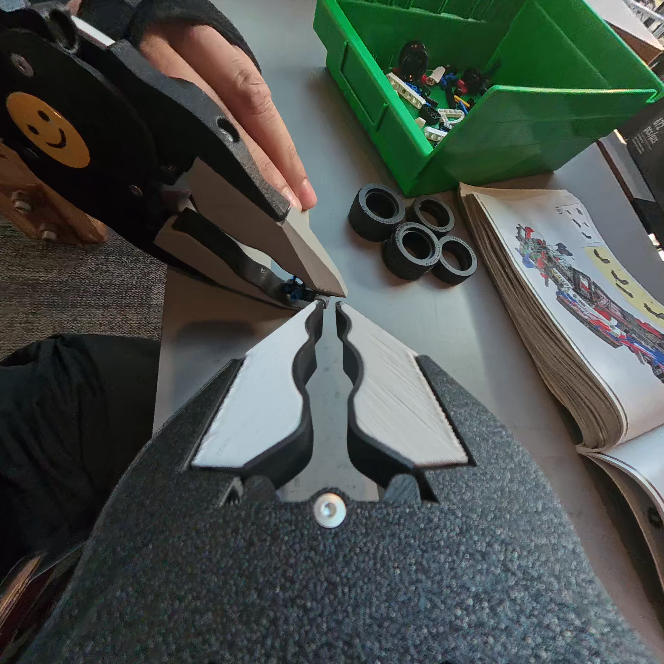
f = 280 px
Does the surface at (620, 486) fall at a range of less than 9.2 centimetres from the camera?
No.
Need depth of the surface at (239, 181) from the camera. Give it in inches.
Approx. 4 inches.
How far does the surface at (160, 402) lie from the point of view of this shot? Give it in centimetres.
Approx. 15 centimetres.
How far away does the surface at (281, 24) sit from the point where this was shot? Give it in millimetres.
Approx. 310 millimetres.
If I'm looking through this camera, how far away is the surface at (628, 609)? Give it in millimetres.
Approx. 188 millimetres.
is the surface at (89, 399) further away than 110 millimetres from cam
Yes.
